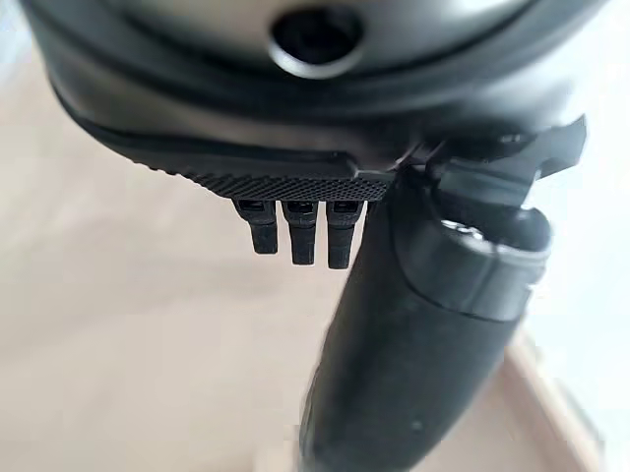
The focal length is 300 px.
Pick the nearer of point (115, 155) and point (402, 375). -> Point (402, 375)
What's the camera's distance to point (406, 169)? -> 6.0 cm
I want to know how far point (246, 190) is from the camera. -> 9.0 cm
